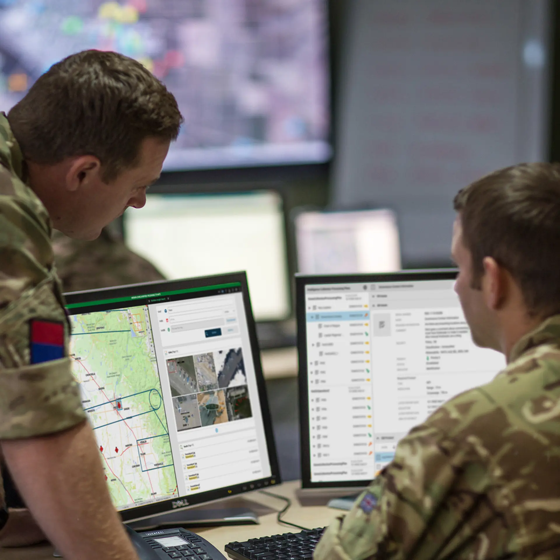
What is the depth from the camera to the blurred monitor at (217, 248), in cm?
382.2
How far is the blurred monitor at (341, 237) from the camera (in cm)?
404.9
